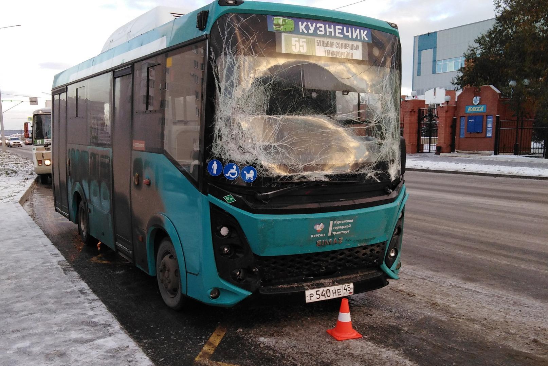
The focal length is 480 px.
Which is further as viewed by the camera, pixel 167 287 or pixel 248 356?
pixel 167 287

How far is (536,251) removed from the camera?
24.0ft

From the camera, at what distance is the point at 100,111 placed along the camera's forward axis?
6.64 metres

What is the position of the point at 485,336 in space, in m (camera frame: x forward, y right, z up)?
(4.27, 1.87, -1.35)

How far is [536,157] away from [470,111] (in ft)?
18.2

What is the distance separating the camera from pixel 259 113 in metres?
4.16

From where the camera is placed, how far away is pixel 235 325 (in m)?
4.55

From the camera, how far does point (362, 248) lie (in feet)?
15.1

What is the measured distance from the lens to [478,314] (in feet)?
15.7

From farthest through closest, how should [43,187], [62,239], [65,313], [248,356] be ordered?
[43,187] > [62,239] > [65,313] > [248,356]

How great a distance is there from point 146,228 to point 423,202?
875 centimetres

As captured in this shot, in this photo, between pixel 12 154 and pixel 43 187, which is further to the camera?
pixel 12 154

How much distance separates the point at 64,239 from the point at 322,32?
6.28 m

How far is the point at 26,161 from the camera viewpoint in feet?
113

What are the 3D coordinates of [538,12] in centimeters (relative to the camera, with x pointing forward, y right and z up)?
(2739, 1502, 966)

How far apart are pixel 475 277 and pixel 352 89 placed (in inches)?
120

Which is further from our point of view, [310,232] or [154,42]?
[154,42]

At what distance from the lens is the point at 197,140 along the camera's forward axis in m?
4.15

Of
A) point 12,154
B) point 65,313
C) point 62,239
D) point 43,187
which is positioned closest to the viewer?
point 65,313

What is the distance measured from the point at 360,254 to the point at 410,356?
1062mm

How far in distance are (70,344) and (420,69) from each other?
247 feet

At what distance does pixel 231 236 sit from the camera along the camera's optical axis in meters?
4.12

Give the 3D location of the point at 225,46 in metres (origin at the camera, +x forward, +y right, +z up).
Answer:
(4.06, -0.41, 1.15)
